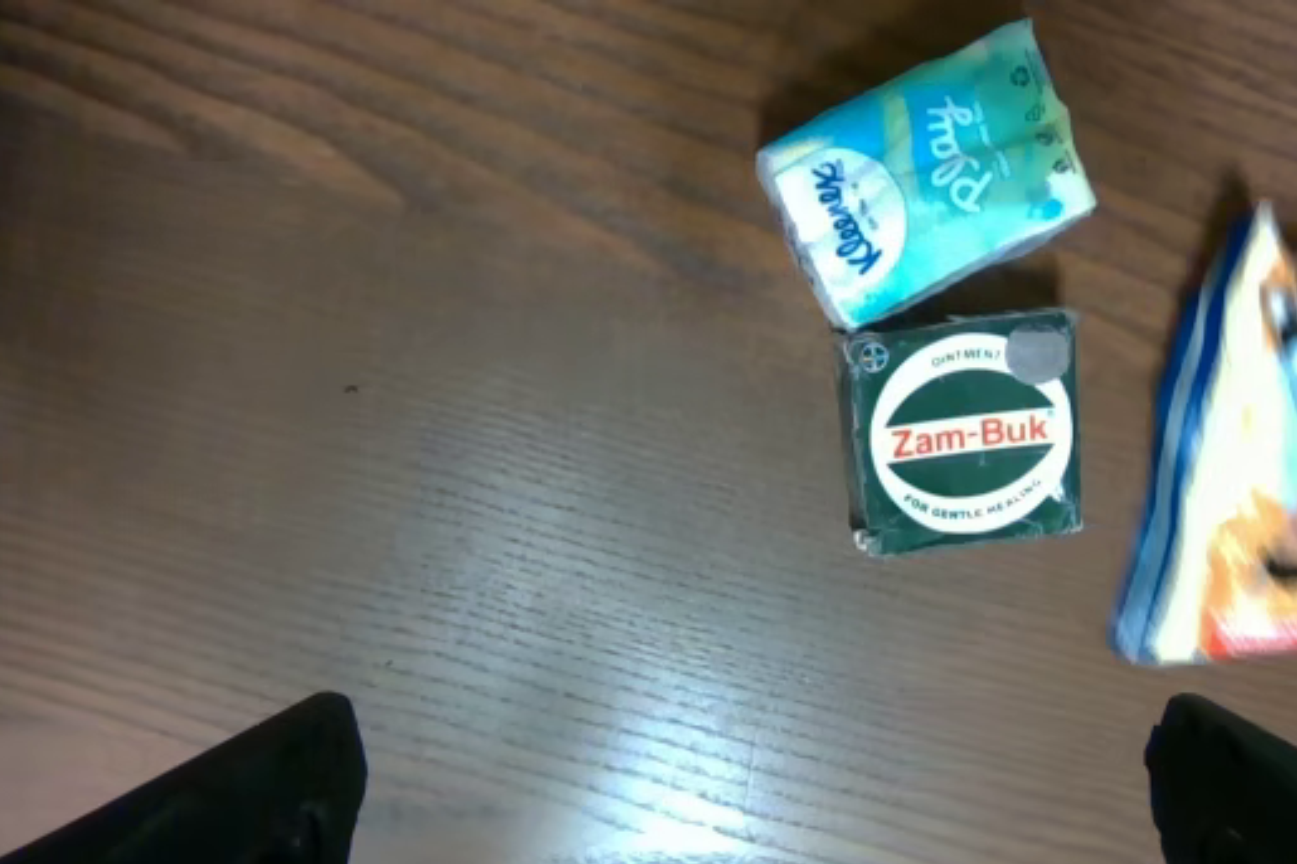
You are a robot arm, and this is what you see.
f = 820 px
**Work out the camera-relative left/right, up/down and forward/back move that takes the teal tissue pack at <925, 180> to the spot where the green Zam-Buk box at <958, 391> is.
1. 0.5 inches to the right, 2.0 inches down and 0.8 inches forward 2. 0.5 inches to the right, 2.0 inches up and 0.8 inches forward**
1

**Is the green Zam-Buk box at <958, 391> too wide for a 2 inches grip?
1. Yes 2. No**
1

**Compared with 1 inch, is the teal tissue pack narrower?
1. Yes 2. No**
2

